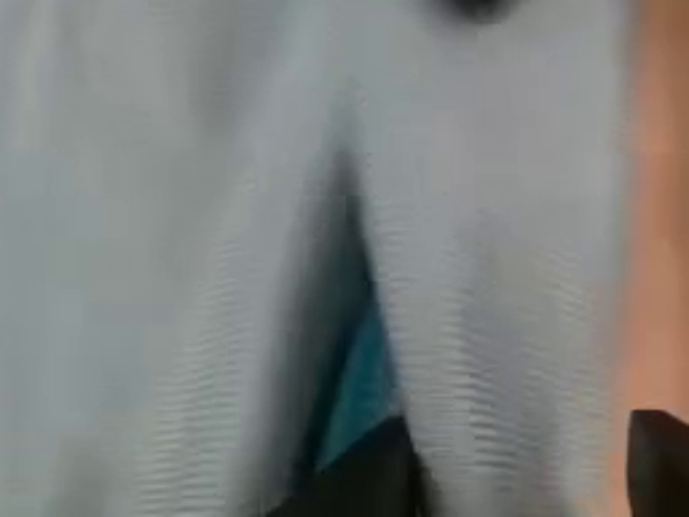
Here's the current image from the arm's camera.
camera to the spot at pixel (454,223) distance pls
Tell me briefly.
In this image, the depth of the spot at pixel (454,223) is roughly 4.7 in.
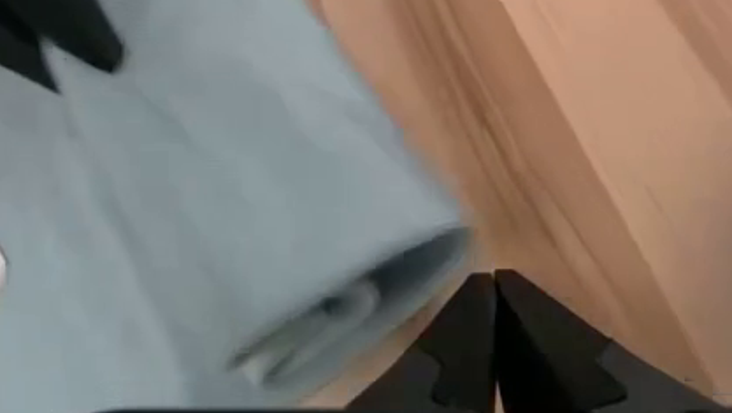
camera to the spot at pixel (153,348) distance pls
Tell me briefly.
In this image, the depth of the spot at pixel (153,348) is roughly 5.6 in.
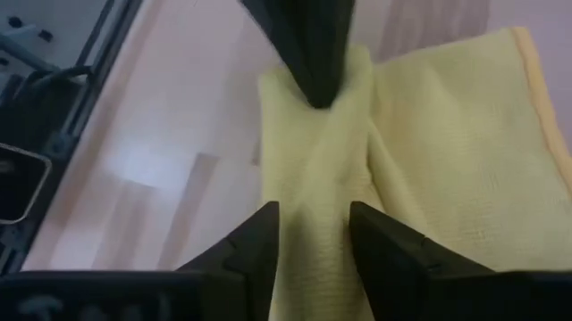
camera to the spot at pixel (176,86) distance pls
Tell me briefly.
In this image, the depth of the spot at pixel (176,86) is roughly 7.3 in.
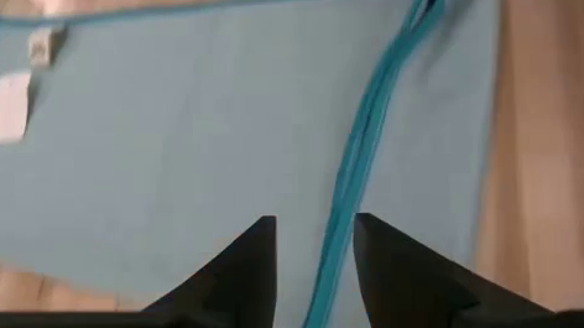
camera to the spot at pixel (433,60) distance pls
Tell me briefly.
In this image, the depth of the spot at pixel (433,60) is roughly 7.3 in.
